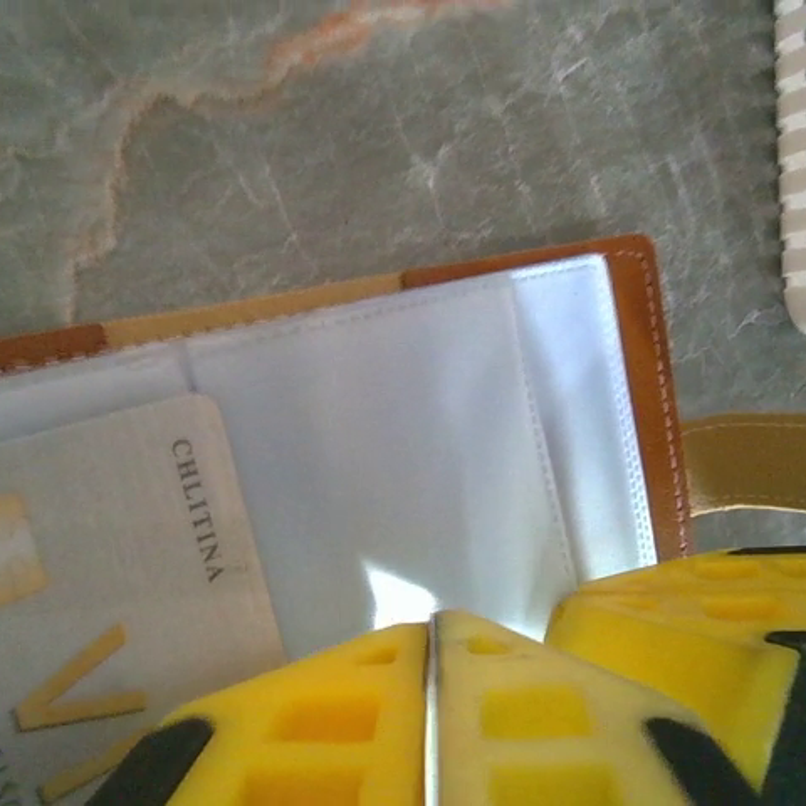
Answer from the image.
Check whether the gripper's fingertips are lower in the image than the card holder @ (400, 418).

yes

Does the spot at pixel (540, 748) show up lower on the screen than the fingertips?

yes

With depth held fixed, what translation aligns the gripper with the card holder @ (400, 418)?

0.2 in to the left, 1.1 in up

